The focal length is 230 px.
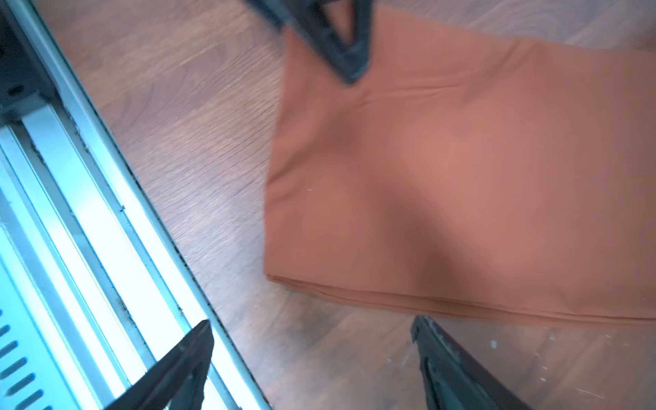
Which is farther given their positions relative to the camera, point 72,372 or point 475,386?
point 72,372

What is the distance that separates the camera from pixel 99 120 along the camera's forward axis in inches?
6.60

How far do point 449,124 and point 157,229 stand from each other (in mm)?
245

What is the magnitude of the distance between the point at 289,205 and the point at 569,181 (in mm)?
253

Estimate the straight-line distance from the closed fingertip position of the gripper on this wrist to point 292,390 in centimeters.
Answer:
9.8

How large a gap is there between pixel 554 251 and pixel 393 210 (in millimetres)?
146

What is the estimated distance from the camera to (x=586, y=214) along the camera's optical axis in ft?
0.672

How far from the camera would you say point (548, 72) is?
224mm

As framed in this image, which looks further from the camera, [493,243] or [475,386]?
[493,243]

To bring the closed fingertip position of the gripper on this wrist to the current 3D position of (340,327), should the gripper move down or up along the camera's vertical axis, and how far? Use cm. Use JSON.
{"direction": "down", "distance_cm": 3.4}

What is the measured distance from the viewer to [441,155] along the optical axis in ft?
0.639

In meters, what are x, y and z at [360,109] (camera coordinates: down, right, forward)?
(-0.072, 0.034, 0.191)

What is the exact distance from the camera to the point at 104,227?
0.160 metres

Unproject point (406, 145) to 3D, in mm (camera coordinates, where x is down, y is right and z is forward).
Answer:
(-45, 72, 191)

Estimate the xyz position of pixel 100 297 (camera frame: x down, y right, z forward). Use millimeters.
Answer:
(59, -147, 155)

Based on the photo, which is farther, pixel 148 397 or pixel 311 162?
pixel 311 162

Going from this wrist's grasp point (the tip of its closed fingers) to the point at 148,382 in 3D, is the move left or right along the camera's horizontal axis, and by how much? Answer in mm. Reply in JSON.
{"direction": "left", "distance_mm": 48}

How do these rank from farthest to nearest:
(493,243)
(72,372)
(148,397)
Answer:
(493,243)
(72,372)
(148,397)

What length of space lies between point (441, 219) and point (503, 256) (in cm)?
5.9

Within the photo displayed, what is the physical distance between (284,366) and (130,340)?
4.09 inches

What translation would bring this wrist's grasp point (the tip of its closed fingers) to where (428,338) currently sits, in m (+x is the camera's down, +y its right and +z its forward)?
(-0.003, 0.040, -0.009)

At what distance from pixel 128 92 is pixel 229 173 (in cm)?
9.3

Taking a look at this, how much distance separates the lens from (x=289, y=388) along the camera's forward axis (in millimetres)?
159

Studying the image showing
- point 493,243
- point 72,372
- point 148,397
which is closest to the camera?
point 148,397

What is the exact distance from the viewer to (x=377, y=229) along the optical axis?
0.179 metres

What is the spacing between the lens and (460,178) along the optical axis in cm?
19.4

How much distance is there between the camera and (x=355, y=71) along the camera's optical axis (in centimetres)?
18.5
